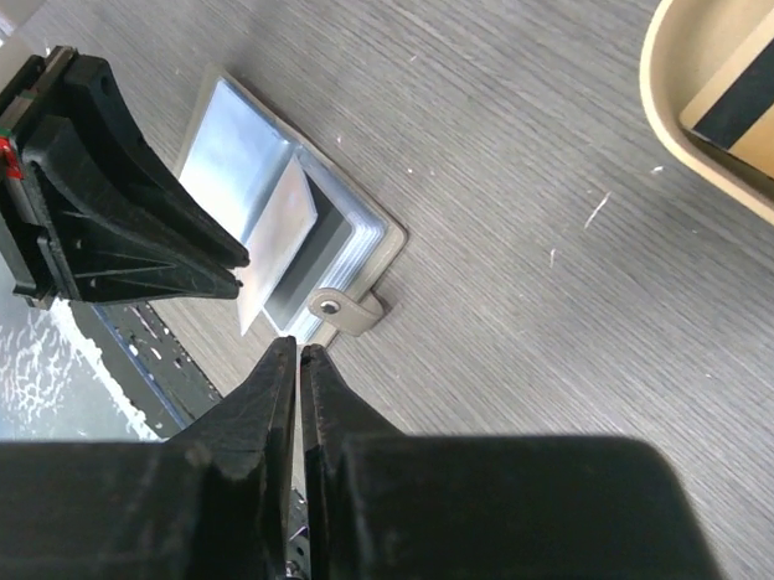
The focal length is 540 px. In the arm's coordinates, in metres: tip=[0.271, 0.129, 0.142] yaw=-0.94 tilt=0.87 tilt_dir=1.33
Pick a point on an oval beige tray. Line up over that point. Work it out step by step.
Oval beige tray: at (710, 15)
Where the gripper would land: (473, 270)
Error right in the image ≈ 0.077 m
Error up in the image ≈ 0.097 m
Image right, in the arm's axes = (cos(yaw), sin(yaw)) = (cos(-0.94), sin(-0.94)) = (0.590, -0.808)
Image up, in the arm's axes = (-sin(yaw), cos(yaw)) = (0.808, 0.590)
Move = error right × image right + error up × image up = 0.077 × (0.590, -0.808) + 0.097 × (0.808, 0.590) = (0.124, -0.005) m
Goal = tip + move = (0.271, 0.129) + (0.124, -0.005) = (0.395, 0.124) m
Distance to move = √(0.124² + (-0.005)²) = 0.124 m
Already lined up (within 0.02 m)? 0.124 ≥ 0.02, so no
